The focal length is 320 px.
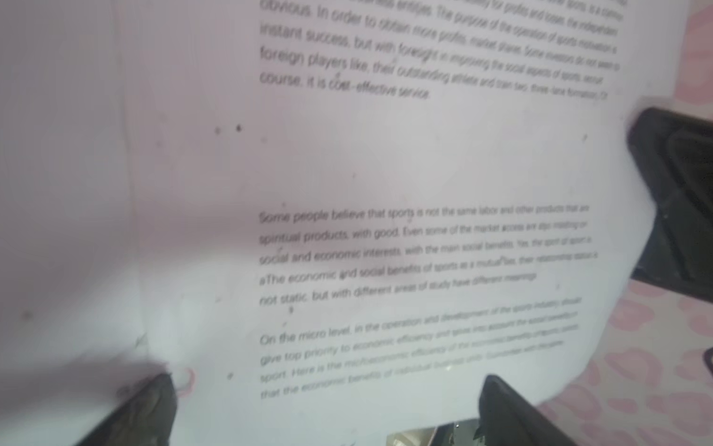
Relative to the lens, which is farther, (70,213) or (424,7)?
(424,7)

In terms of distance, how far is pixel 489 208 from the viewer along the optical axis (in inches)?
5.02

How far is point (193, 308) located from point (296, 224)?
0.037 m

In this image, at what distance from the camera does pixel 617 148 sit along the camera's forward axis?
5.92 inches

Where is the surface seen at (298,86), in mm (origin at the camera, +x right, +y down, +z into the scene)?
(-17, -36, 87)

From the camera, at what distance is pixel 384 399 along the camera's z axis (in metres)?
0.141

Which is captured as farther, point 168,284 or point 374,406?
point 374,406

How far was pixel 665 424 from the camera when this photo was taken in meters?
0.542

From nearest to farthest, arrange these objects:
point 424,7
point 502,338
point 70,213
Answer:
1. point 70,213
2. point 424,7
3. point 502,338

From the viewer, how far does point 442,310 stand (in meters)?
0.135

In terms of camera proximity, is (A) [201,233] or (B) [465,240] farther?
(B) [465,240]

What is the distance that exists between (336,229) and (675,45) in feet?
0.550

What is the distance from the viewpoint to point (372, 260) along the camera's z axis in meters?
0.116

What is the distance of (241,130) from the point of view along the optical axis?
0.272 feet

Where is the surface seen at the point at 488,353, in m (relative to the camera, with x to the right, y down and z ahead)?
(0.059, 0.055, 0.154)

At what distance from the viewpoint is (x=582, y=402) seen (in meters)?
0.608

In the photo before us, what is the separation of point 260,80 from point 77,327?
0.072 metres

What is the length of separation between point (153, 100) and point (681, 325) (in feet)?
2.090

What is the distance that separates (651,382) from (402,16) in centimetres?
66.5

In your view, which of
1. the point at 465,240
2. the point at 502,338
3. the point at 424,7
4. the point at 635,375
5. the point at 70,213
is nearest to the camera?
the point at 70,213

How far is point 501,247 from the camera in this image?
136 mm

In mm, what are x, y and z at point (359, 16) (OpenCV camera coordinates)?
(1, -54, 88)

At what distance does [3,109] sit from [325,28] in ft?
0.240
